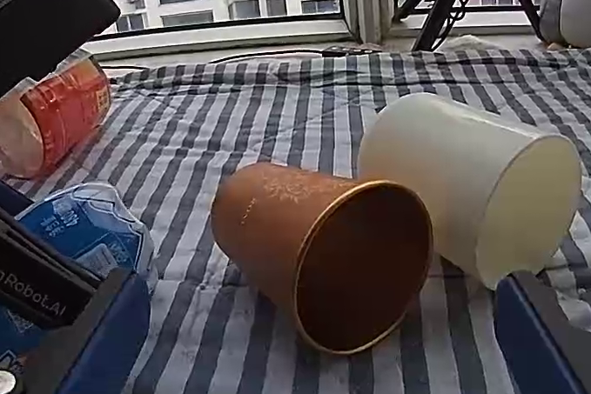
A tight bounding box around the brown paper cup located at 339,252 must grow to also include the white cup located at 493,182. Which side edge has to be pushed outward, the left or right one? Right.
In image terms, which way, left or right, should the gripper shift to go from the white cup located at 493,182 over to the brown paper cup located at 339,252? Left.
Zoomed in at the bottom of this image and scrolling up, which of the white cup located at 493,182 or the brown paper cup located at 339,252 comes into view first? The brown paper cup.
